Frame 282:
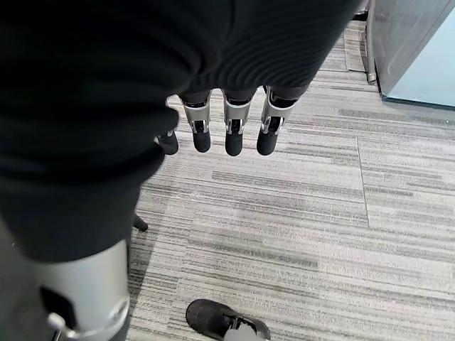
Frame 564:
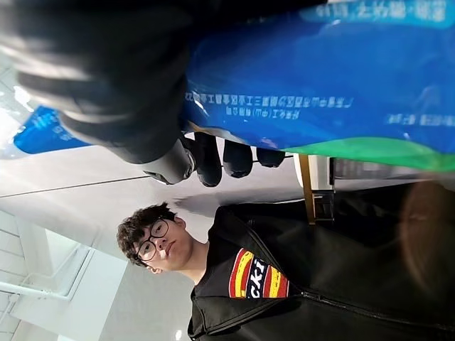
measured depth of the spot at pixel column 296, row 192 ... 20.4 in
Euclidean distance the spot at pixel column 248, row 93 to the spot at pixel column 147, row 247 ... 22.3 in
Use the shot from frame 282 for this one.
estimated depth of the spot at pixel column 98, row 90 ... 1.8 in
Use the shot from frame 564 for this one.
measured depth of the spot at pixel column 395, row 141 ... 2.9 in
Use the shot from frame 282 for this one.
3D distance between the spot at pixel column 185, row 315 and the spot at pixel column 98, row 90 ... 21.7 in
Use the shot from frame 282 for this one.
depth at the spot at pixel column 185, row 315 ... 19.5 in
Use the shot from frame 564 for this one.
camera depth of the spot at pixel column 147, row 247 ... 22.7 in
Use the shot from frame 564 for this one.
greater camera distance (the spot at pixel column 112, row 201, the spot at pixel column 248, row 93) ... The spot at pixel column 112, row 201
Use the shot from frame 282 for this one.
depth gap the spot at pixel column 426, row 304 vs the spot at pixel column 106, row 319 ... 15.9 in
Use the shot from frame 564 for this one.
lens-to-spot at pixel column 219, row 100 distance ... 3.3 in
